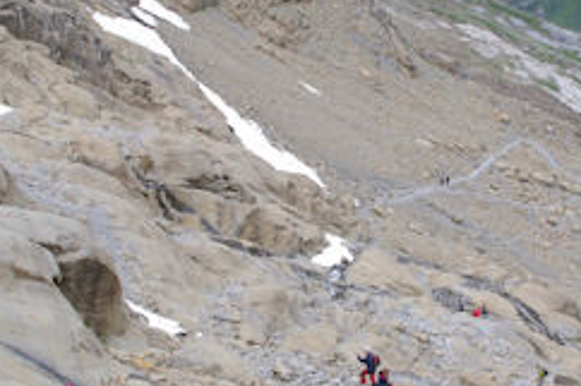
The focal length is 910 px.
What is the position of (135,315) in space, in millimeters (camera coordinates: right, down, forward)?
(-2747, 2198, 16539)

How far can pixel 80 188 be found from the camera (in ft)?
65.4

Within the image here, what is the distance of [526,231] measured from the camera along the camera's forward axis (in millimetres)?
39537

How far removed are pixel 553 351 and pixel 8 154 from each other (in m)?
15.5

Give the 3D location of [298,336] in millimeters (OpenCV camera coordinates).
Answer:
(200, 3046, 19205)

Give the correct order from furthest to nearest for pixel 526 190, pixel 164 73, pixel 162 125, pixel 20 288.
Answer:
1. pixel 526 190
2. pixel 164 73
3. pixel 162 125
4. pixel 20 288

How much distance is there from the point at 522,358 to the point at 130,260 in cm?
1071

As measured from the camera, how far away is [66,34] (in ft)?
92.4

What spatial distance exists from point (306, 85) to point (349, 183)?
9.88 m

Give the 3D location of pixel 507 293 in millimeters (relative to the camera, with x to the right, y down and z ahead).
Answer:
(7292, 3381, 29886)

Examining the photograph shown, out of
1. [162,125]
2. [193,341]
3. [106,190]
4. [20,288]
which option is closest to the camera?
[20,288]

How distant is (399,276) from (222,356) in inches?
428

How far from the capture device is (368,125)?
43665mm

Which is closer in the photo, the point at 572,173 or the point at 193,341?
the point at 193,341

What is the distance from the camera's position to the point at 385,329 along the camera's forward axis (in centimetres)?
2174

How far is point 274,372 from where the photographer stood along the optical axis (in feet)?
56.0

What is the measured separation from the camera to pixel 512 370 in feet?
72.7

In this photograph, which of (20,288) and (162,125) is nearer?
(20,288)

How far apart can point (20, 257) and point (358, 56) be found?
40411 mm

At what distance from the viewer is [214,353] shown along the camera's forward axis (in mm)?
16181

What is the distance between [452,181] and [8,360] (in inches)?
1273

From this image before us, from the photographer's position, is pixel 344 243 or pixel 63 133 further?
pixel 344 243

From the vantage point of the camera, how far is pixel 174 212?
23763 mm
